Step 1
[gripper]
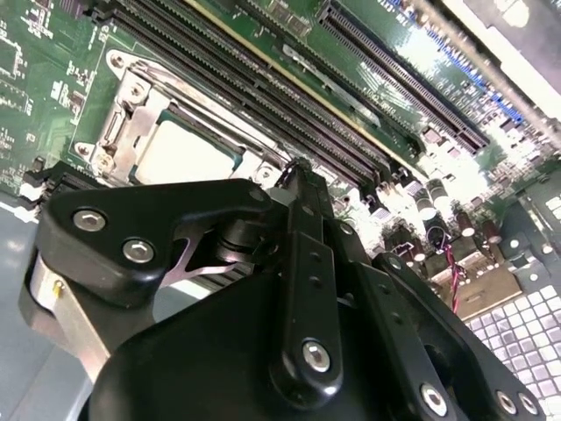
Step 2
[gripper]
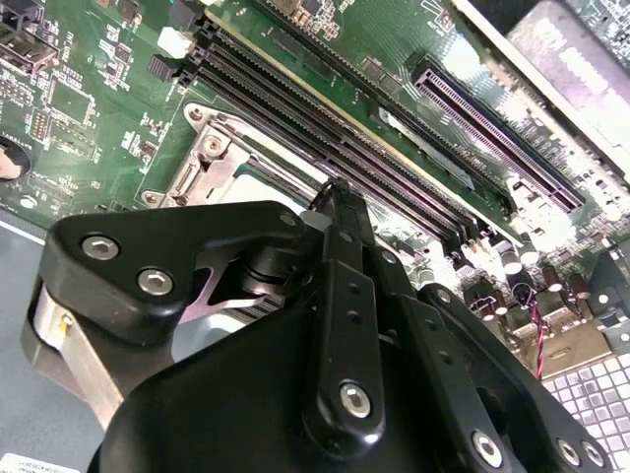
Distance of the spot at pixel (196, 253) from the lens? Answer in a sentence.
In camera coordinates, the spot at pixel (196, 253) has a depth of 8.7 centimetres.

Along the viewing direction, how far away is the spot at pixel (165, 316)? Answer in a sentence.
From the lens, the spot at pixel (165, 316) is about 7.2 centimetres away.

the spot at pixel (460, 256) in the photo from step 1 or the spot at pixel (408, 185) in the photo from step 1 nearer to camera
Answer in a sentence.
Depth-wise, of the spot at pixel (460, 256) in the photo from step 1 and the spot at pixel (408, 185) in the photo from step 1, the nearer is the spot at pixel (408, 185) in the photo from step 1.

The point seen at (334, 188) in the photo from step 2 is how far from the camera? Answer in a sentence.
The camera sees the point seen at (334, 188) in the photo from step 2 at a depth of 15.4 centimetres.

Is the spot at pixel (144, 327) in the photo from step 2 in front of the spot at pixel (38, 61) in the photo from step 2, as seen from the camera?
Yes.

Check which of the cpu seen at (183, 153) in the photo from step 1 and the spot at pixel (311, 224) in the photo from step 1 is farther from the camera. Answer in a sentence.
Of the cpu seen at (183, 153) in the photo from step 1 and the spot at pixel (311, 224) in the photo from step 1, the one sitting further away is the cpu seen at (183, 153) in the photo from step 1.

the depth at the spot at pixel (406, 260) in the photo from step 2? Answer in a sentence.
Relative to the camera, the spot at pixel (406, 260) in the photo from step 2 sits at a depth of 20.0 centimetres.

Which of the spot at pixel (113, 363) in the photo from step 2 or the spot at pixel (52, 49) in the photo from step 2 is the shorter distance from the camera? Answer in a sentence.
Of the spot at pixel (113, 363) in the photo from step 2 and the spot at pixel (52, 49) in the photo from step 2, the one in front from the camera's view is the spot at pixel (113, 363) in the photo from step 2.

